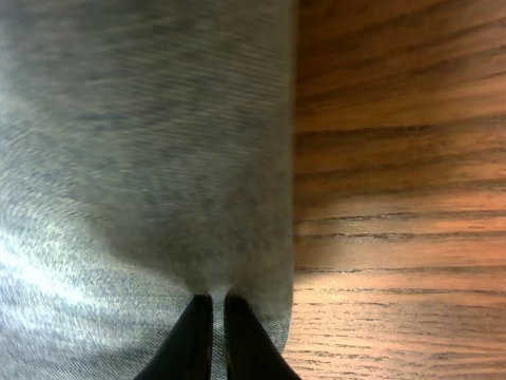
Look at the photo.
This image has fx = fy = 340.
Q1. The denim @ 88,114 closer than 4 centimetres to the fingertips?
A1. No.

